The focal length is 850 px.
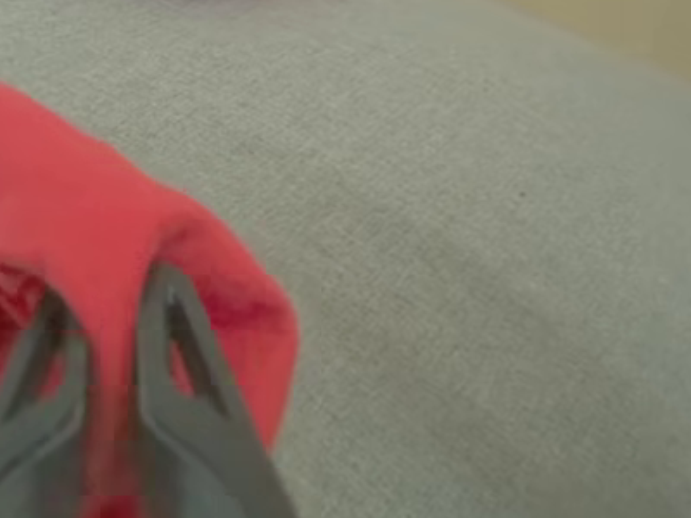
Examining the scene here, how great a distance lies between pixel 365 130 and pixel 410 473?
157 mm

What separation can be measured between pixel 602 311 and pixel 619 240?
1.81 inches

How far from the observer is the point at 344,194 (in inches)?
11.86

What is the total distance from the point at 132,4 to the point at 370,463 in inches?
9.73

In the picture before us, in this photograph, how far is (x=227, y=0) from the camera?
401mm

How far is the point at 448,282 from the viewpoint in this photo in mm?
285

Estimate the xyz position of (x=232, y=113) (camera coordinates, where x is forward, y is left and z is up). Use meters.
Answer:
(0.319, 0.042, 0.055)

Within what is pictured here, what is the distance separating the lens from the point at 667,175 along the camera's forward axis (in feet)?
1.29

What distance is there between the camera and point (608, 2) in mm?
1349

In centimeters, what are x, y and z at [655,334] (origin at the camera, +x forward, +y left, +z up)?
(30.6, -9.5, -2.3)

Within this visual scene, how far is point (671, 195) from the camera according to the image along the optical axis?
0.38 meters

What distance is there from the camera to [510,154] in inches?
14.28

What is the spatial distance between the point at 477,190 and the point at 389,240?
0.06 m

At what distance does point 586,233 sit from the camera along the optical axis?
0.34 metres

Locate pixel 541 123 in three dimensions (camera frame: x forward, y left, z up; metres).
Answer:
(0.395, -0.081, 0.059)

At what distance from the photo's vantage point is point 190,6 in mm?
387
